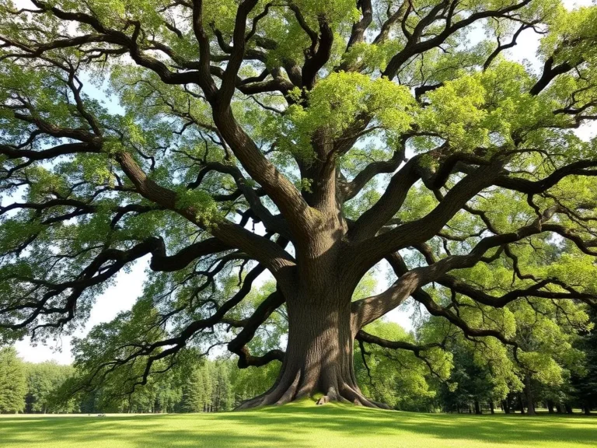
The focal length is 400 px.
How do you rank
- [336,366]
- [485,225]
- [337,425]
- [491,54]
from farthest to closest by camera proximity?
[485,225], [491,54], [336,366], [337,425]

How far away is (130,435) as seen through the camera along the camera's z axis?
4352 mm

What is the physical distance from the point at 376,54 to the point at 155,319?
11.2 meters

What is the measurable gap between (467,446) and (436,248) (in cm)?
1307

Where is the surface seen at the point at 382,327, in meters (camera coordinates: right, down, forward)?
(6.16, 7.52, 28.94)

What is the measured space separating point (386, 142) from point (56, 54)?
7737mm

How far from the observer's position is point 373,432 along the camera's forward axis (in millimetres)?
4754

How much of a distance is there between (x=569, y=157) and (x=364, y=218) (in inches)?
189

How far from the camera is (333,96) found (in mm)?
7148

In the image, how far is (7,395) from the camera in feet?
186

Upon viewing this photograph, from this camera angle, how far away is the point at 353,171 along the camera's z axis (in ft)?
54.0

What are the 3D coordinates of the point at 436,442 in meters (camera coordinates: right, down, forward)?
(1.42, 2.25, 4.07)

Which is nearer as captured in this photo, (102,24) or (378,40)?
(102,24)

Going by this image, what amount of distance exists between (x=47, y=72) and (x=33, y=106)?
155 centimetres

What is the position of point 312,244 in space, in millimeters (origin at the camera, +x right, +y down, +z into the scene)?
(317, 480, 9242)

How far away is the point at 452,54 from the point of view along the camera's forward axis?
12.7 metres

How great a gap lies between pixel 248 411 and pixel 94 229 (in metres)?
5.48

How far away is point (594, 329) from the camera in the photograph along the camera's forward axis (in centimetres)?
2216

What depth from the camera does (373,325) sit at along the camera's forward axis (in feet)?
94.4

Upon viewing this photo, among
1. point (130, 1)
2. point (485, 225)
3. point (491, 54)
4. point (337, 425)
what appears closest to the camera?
point (337, 425)

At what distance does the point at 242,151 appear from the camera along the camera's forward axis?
8.23 m

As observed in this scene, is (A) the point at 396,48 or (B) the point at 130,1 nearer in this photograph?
(B) the point at 130,1

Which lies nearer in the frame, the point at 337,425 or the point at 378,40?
the point at 337,425
